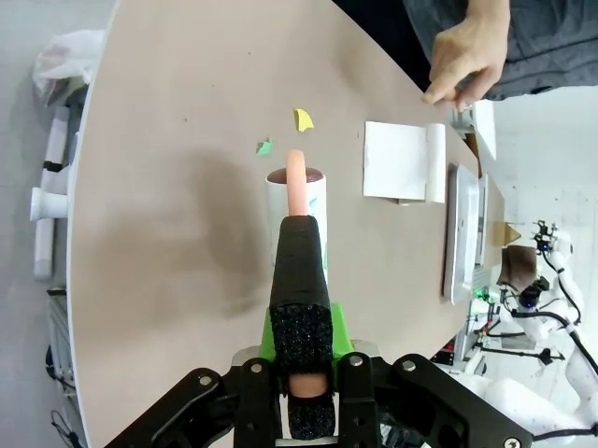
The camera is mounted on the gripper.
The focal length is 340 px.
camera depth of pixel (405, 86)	54.4 centimeters
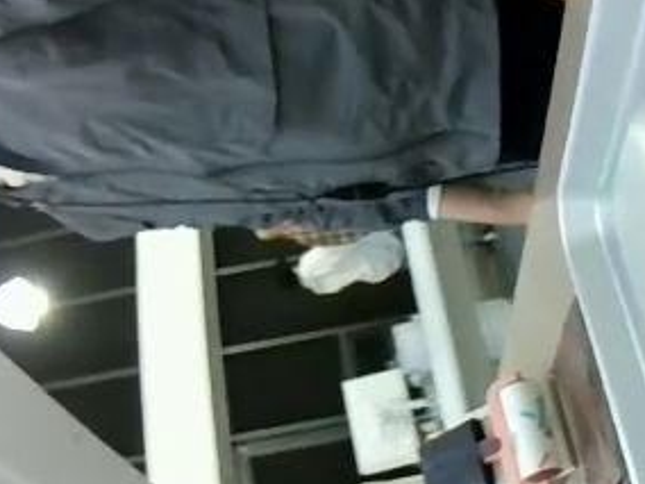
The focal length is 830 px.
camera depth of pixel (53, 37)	69.6 centimeters
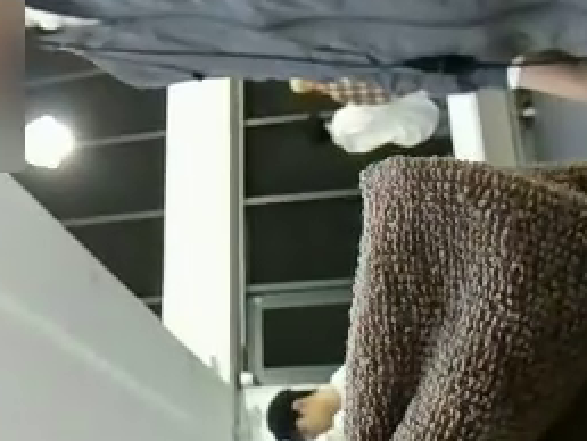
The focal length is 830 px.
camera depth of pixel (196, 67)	77.4 centimeters
